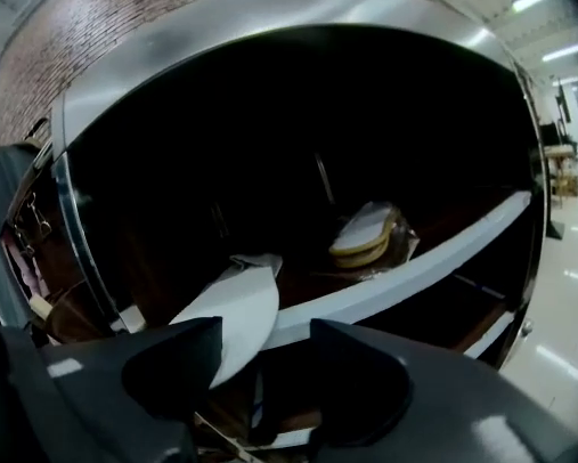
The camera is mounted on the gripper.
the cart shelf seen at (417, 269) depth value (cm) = 15.9
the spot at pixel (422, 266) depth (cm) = 16.0
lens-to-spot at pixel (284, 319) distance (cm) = 15.0
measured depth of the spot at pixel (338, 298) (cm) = 15.7
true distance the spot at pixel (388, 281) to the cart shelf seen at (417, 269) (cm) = 3.7
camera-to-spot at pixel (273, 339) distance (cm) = 14.1
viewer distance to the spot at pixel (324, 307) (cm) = 15.3
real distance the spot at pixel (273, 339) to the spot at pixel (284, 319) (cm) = 2.1
